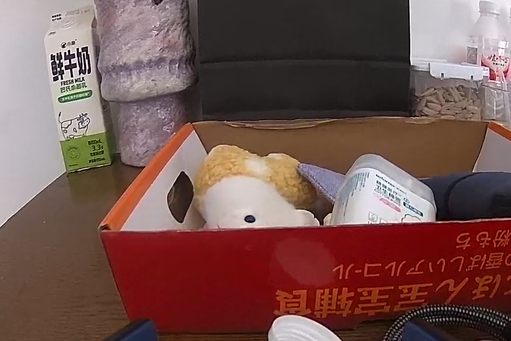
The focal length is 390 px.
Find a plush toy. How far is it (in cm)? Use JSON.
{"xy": [241, 188], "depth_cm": 25.7}
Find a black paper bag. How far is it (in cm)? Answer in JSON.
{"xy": [305, 5], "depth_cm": 39.9}
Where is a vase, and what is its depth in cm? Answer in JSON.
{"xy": [146, 44], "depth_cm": 40.5}
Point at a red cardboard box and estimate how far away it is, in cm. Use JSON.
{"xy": [186, 277], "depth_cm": 19.2}
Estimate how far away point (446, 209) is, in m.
0.237
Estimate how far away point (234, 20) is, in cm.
40.8
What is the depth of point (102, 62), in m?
0.423
